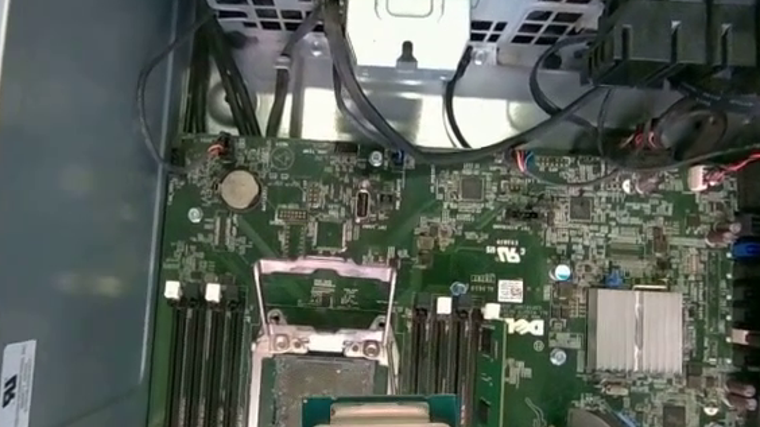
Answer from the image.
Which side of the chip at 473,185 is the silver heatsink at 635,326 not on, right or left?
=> Left
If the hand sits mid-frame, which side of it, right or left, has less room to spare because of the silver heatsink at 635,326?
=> Right
